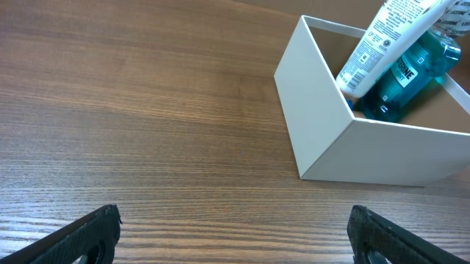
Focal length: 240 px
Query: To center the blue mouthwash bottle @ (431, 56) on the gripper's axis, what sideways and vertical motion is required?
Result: right by 0.232 m, up by 0.031 m
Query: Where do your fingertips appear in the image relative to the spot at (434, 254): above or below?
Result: above
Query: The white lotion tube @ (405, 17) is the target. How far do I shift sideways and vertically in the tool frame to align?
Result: right by 0.196 m, up by 0.072 m
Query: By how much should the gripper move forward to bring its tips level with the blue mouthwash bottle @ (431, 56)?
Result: approx. 0.220 m
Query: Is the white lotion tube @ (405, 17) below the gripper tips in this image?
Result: no
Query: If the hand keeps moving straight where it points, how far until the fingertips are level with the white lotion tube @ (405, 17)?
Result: approx. 0.232 m
